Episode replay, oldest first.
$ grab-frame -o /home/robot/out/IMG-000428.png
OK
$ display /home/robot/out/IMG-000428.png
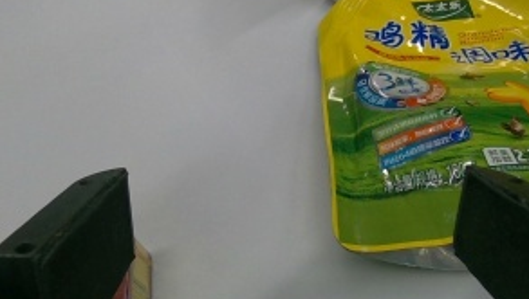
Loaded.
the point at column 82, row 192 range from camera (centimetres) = 8.3
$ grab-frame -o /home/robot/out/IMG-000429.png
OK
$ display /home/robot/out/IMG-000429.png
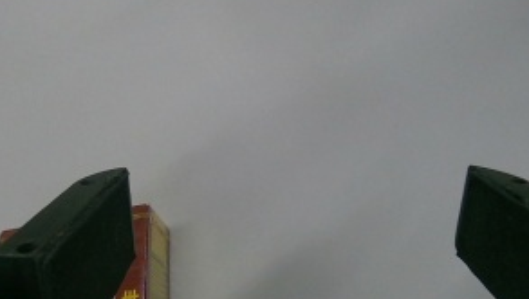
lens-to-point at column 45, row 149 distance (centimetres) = 19.9
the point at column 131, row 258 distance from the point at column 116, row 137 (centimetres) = 11.7
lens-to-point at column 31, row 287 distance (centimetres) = 6.0
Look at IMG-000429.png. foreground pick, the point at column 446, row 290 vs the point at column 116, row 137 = point at column 446, row 290
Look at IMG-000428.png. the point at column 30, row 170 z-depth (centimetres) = 21.2
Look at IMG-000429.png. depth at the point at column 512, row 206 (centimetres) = 7.7
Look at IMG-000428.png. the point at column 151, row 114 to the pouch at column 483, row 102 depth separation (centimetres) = 5.9
